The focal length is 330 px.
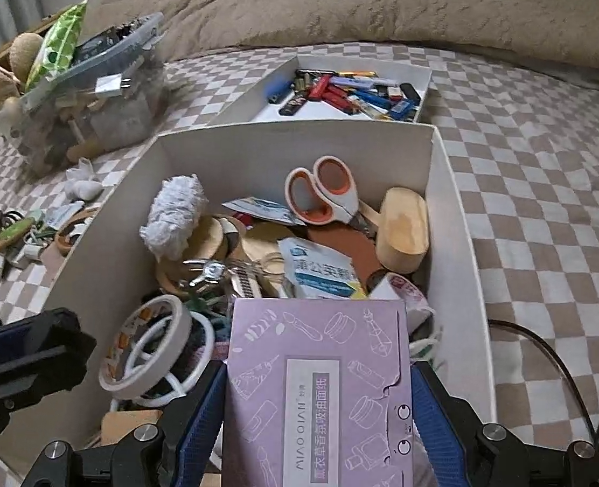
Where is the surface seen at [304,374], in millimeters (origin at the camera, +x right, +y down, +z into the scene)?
(1, 45, 109)

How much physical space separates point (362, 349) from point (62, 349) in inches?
4.58

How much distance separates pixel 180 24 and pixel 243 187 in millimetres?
841

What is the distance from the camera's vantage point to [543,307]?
0.241 metres

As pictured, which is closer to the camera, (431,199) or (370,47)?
(431,199)

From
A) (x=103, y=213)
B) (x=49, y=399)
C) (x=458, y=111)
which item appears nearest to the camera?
(x=49, y=399)

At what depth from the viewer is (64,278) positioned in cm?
19.1

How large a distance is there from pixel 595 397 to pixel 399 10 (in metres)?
0.830

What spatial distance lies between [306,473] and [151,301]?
0.204 meters

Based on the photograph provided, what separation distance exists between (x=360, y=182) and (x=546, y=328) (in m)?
0.218

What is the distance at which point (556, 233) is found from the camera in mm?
295

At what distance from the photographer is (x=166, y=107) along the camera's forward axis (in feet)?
2.034

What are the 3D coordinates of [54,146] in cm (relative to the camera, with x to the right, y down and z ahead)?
(-49.9, -21.2, 52.2)

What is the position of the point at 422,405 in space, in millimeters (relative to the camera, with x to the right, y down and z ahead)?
(39, 51, 92)

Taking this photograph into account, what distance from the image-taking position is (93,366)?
21.0 cm

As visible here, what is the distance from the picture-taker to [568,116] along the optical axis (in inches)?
18.35

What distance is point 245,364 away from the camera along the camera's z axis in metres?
0.112

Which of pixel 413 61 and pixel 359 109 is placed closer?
pixel 359 109

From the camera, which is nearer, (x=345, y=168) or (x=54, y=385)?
(x=54, y=385)

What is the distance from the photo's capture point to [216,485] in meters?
0.141

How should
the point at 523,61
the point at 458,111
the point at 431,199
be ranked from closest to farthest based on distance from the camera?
the point at 431,199 < the point at 458,111 < the point at 523,61

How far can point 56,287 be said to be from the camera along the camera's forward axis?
0.183 metres

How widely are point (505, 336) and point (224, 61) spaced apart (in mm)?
856
